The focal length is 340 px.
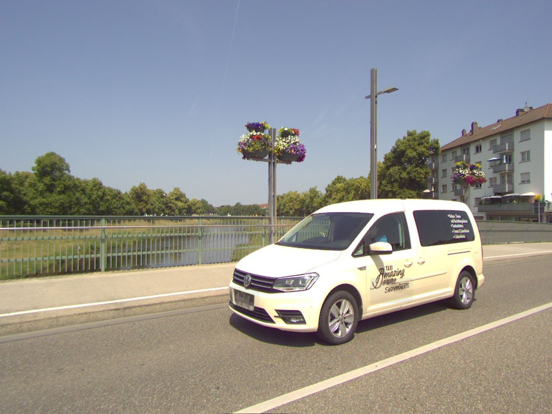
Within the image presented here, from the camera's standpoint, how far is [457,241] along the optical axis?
19.4ft

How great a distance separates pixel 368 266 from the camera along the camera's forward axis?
445 cm

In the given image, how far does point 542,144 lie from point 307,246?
5376 centimetres

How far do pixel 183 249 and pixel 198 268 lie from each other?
2.61 ft

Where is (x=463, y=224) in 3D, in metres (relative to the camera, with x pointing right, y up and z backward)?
(3.31, -0.30, -6.18)

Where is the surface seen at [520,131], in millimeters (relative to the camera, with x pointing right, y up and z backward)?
(33986, 10016, -49193)

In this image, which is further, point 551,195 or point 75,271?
point 551,195

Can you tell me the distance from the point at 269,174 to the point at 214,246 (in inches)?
109

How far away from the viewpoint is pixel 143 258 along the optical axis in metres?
8.32

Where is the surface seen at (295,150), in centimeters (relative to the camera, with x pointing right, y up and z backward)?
(60, 169, -1070)

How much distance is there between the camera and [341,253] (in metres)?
4.45

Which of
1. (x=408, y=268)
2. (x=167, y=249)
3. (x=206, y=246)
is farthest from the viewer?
(x=206, y=246)

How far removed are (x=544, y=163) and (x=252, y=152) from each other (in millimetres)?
50442

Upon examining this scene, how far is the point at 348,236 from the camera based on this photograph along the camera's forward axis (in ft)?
21.4

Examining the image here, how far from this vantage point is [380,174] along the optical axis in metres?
71.2

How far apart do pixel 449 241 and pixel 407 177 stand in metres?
63.2

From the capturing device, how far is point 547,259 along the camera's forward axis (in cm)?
1299

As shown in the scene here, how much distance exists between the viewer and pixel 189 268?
8405 mm

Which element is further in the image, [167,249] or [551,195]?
[551,195]

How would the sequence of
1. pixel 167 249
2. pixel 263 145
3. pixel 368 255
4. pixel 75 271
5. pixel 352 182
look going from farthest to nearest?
pixel 352 182, pixel 263 145, pixel 167 249, pixel 75 271, pixel 368 255

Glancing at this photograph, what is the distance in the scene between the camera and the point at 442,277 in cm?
553

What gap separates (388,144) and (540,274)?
59941mm

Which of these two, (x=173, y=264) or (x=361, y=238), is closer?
(x=361, y=238)
